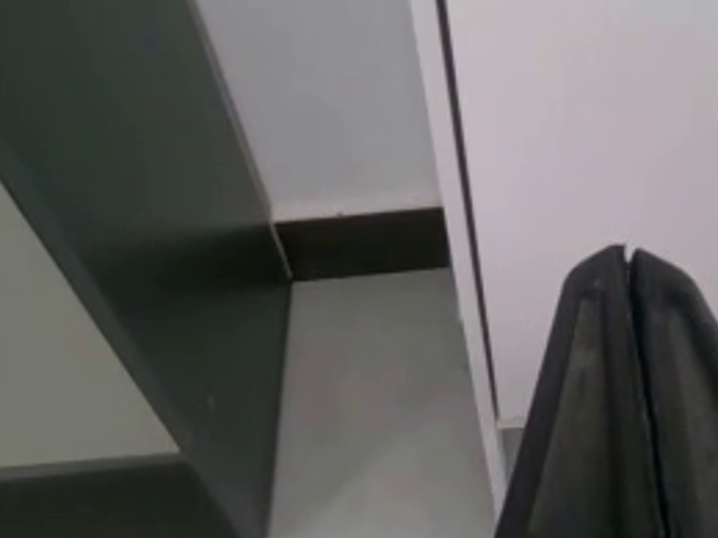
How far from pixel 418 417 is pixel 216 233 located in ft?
0.667

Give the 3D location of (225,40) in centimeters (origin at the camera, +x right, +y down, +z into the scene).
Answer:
(-8.8, -15.8, 66.8)

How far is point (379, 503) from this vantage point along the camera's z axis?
0.667m

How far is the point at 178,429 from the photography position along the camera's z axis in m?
0.566

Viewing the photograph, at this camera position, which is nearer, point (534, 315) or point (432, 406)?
point (534, 315)

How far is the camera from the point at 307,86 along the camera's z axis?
690 millimetres

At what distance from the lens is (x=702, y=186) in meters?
0.413

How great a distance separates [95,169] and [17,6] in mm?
86

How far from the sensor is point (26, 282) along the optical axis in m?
0.477

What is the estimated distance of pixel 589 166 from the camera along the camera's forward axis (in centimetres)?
40.7

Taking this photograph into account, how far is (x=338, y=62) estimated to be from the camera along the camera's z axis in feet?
2.214

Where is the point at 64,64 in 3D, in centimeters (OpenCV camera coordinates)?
(-13.5, -9.6, 47.2)

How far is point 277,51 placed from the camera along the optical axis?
671 millimetres

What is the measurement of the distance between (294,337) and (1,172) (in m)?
0.375

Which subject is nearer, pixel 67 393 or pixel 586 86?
pixel 586 86

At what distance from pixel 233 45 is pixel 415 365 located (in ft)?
0.897

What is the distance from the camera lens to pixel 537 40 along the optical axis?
361 millimetres

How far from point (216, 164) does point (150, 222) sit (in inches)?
4.88

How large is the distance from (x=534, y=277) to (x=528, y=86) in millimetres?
118

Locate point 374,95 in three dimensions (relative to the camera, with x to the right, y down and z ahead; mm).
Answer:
(14, -129, 691)
